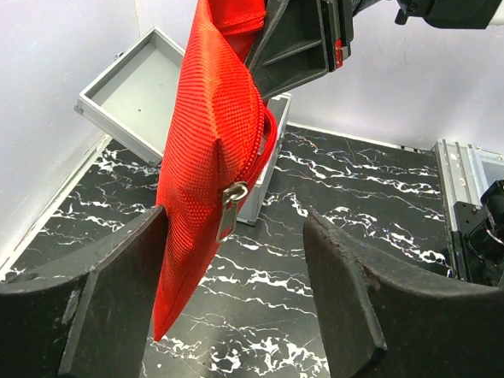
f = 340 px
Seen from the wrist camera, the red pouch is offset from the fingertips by six millimetres left.
